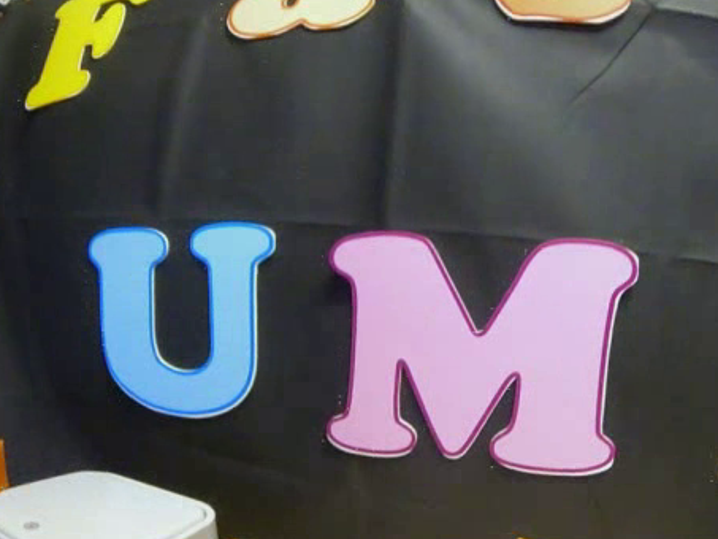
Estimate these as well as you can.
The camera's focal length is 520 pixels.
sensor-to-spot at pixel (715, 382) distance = 20.0 inches
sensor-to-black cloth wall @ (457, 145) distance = 25.7 inches
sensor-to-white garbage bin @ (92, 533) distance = 15.0 inches
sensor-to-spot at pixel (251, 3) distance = 32.1 inches
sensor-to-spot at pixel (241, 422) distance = 29.1 inches
